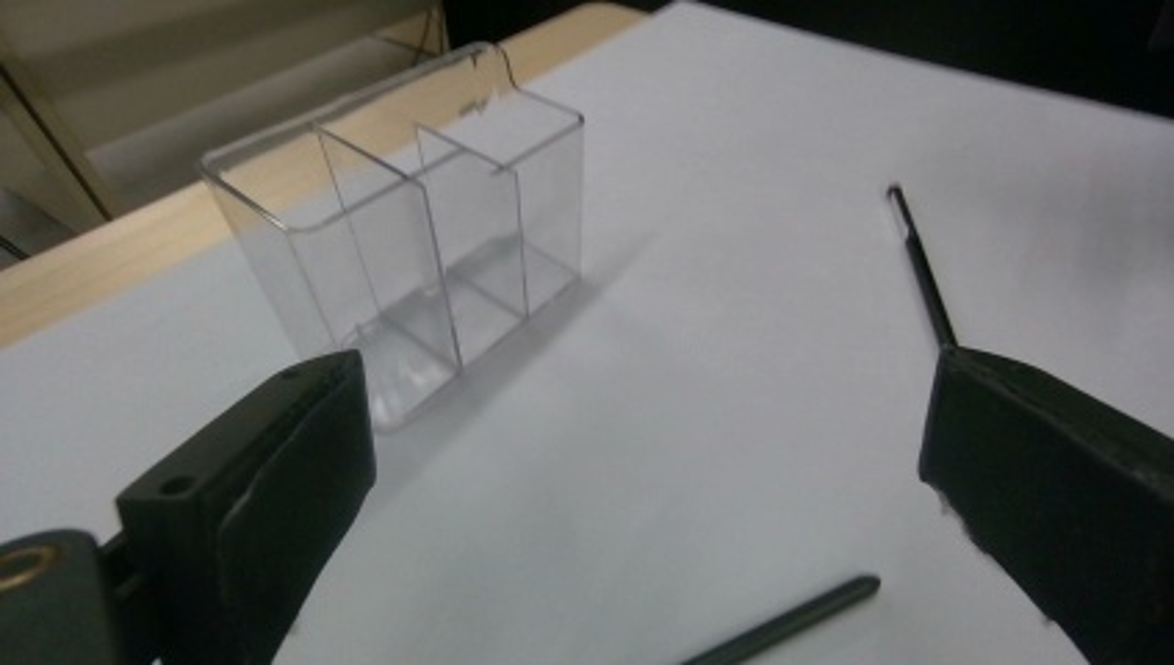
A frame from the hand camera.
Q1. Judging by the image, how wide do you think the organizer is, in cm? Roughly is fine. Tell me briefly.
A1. Best guess: 13 cm.

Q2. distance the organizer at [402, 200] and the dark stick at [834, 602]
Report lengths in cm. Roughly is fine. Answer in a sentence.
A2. That's roughly 19 cm.

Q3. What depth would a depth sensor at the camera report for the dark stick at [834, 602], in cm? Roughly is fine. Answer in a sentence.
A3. The dark stick at [834, 602] sits about 19 cm away.

